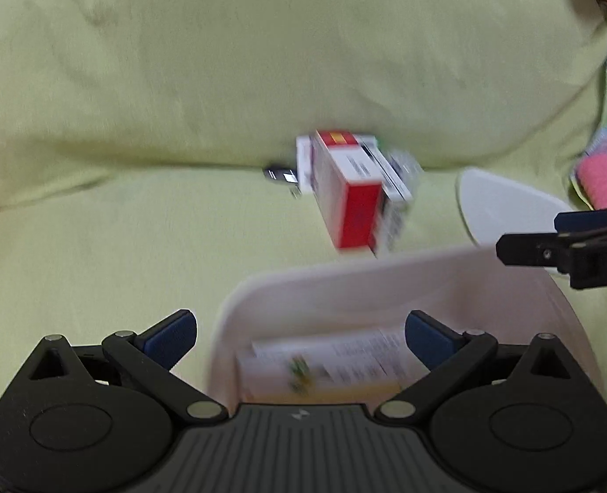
Query: The point at [397, 287] and the point at [184, 462]: distance in centimetres?
Result: 23.8 centimeters.
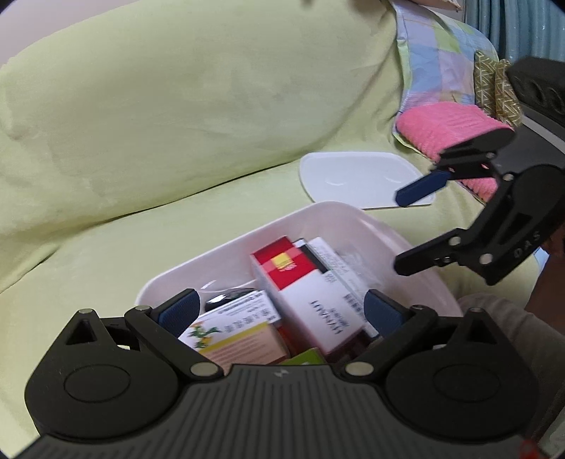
Query: The point at [489, 300] and the point at [159, 188]: distance in centimetres?
Result: 63.3 centimeters.
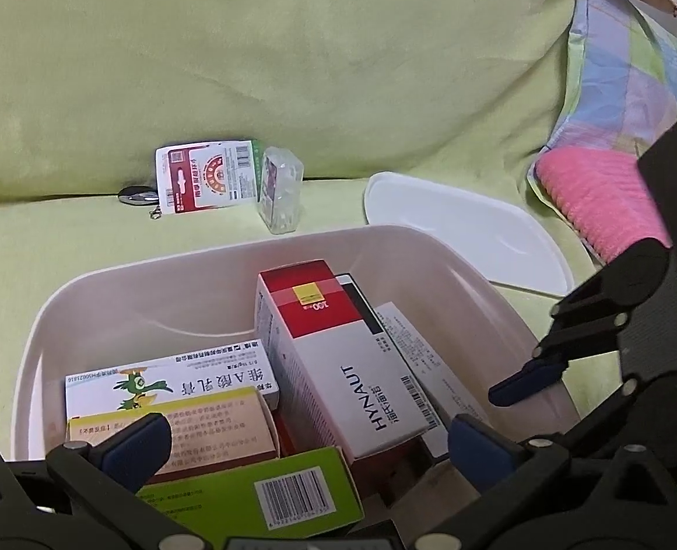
Query: The point at [571, 62] and the point at [376, 431]: distance in centimetres?
Result: 66.8 centimeters.
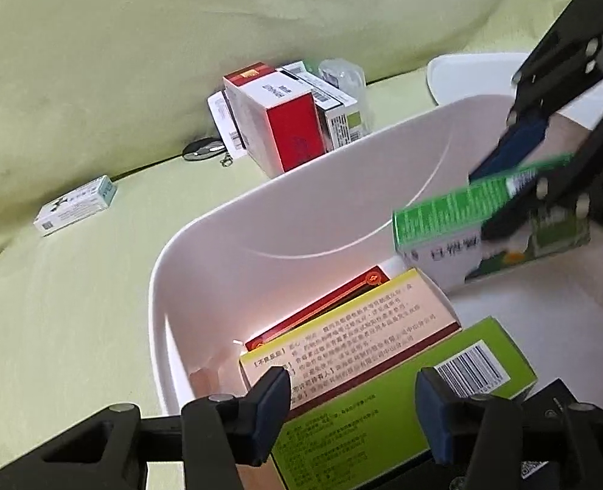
Query: The point at [252, 428] and the point at [157, 483]: distance in centimetres?
Result: 24.0 centimeters.
